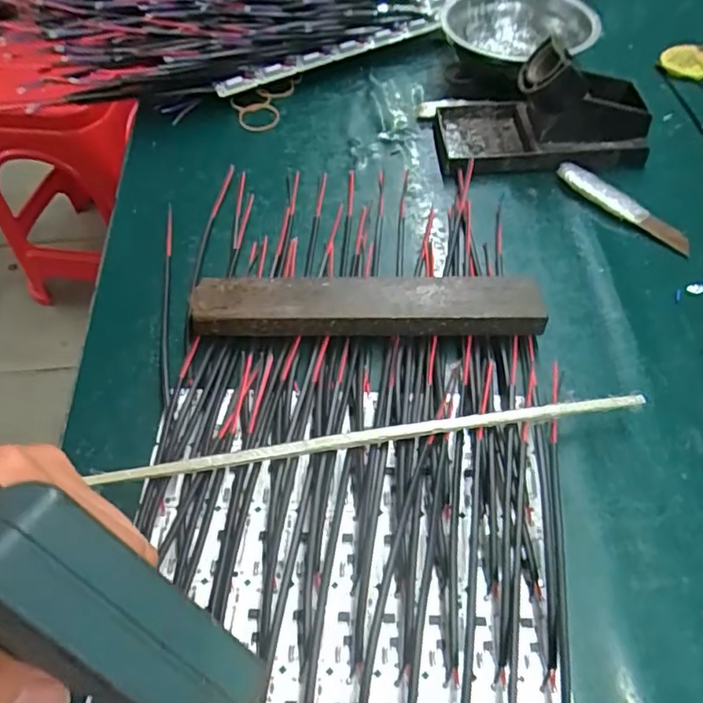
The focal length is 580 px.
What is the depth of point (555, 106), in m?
0.389
